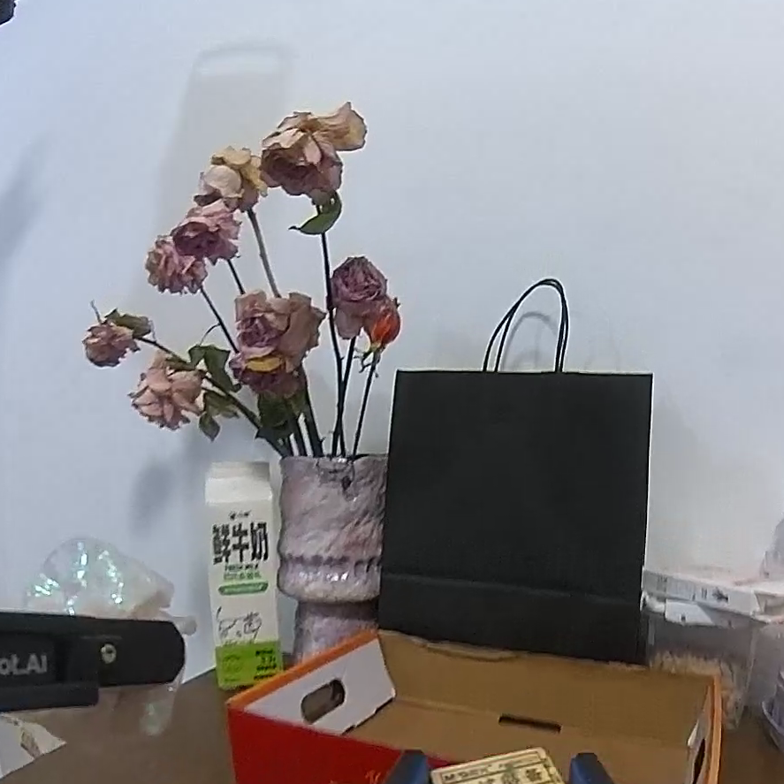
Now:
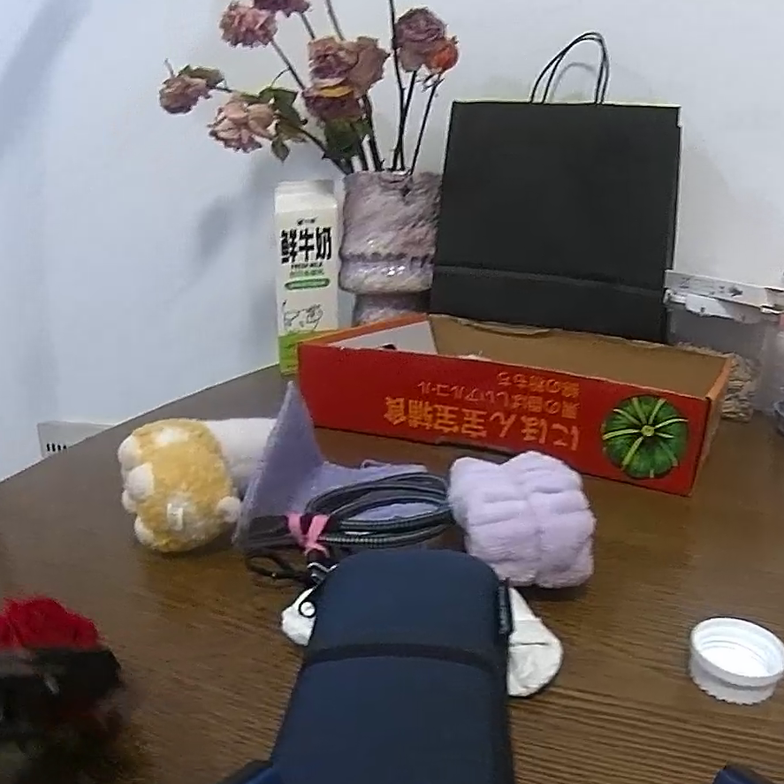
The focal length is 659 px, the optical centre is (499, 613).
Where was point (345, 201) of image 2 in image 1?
[282, 490]
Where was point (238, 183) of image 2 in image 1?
[173, 443]
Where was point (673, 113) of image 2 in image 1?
[645, 382]
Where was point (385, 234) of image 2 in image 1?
[326, 533]
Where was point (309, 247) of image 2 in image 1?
[244, 546]
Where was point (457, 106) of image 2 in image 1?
[402, 376]
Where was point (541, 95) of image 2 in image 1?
[495, 357]
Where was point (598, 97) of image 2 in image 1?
[559, 362]
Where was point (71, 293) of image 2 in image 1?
[11, 538]
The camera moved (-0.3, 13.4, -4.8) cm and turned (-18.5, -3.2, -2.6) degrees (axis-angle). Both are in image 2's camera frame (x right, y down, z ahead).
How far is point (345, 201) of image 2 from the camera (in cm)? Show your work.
In image 1: (282, 490)
Lens distortion: too large to triangulate
Estimated depth ≈ 63.1 cm
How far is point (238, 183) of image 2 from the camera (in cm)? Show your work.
In image 1: (173, 443)
Lens distortion: too large to triangulate
Estimated depth ≈ 75.5 cm
